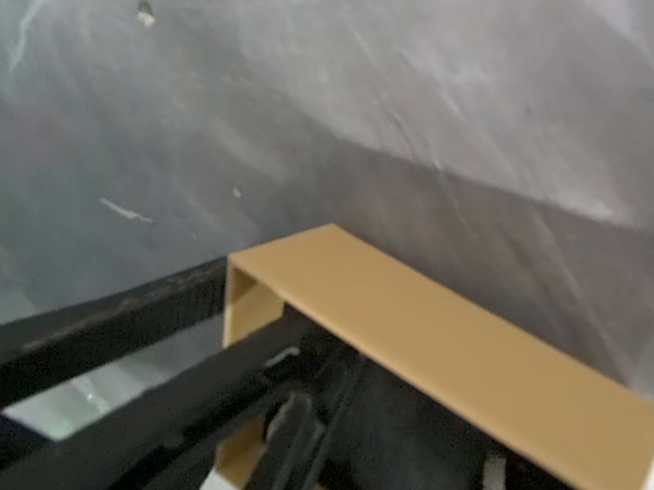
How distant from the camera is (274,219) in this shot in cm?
13.9

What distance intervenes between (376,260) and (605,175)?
0.161ft

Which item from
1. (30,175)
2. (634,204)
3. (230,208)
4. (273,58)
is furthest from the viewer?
(30,175)

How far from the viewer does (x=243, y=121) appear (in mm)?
133

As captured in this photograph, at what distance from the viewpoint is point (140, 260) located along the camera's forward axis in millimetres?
176

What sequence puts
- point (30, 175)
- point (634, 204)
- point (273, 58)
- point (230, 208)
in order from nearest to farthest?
point (634, 204), point (273, 58), point (230, 208), point (30, 175)

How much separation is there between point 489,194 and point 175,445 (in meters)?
0.065

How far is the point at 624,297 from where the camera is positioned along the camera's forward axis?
9.4 cm

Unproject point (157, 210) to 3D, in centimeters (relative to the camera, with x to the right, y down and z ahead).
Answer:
(-4.0, -0.9, 16.3)

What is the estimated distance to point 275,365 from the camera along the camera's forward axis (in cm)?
11.6

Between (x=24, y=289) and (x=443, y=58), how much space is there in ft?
0.560

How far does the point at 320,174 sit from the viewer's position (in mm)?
126

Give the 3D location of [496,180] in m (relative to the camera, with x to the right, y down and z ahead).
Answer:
(0.031, -0.011, 0.101)

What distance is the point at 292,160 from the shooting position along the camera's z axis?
0.129m

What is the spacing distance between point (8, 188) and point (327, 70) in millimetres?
126

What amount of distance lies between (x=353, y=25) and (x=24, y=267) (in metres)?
0.150

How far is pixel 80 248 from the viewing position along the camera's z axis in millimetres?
191

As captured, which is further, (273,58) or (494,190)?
(273,58)

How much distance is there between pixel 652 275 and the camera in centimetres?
8.9

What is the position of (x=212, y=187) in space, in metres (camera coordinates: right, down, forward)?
(-0.025, -0.013, 0.147)

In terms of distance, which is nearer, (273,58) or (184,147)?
(273,58)

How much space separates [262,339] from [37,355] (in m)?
0.043

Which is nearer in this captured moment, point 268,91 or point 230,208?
point 268,91
